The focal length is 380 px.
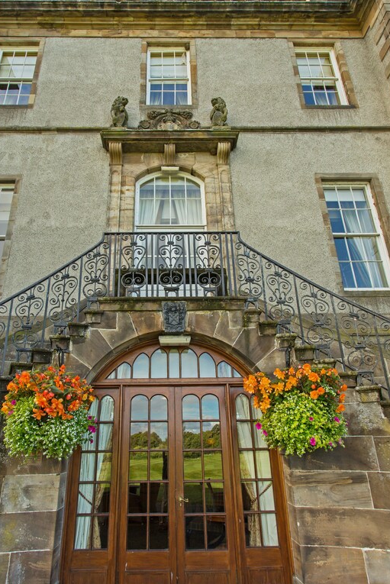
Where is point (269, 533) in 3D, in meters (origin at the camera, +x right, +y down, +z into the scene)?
(0.95, 3.09, 4.86)

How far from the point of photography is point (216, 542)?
189 inches

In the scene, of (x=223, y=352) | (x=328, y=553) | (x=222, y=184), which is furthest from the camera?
(x=222, y=184)

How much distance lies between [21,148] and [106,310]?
16.6 ft

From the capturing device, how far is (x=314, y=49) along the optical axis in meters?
9.90

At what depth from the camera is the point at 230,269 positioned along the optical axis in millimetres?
6747

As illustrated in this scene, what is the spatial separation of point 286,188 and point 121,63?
520 cm

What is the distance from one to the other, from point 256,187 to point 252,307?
138 inches

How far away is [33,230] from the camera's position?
24.0ft

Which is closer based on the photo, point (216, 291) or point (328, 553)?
point (328, 553)

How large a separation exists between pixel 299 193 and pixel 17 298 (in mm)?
5946

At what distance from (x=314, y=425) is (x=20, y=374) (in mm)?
3461

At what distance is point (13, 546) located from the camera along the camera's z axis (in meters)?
4.13

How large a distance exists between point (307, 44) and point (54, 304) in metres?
9.13

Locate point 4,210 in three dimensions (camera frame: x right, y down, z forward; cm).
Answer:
(-397, -169, 764)

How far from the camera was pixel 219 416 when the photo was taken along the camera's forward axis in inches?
208

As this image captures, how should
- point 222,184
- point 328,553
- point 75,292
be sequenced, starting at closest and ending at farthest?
point 328,553
point 75,292
point 222,184

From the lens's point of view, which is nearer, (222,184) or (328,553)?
(328,553)

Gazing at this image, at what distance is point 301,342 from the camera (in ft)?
18.1

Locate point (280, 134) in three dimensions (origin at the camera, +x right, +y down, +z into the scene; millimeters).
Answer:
(1884, -3491, 8536)

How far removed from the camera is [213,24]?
31.9 feet

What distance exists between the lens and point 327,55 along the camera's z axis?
9.93m

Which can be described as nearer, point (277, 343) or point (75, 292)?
point (277, 343)
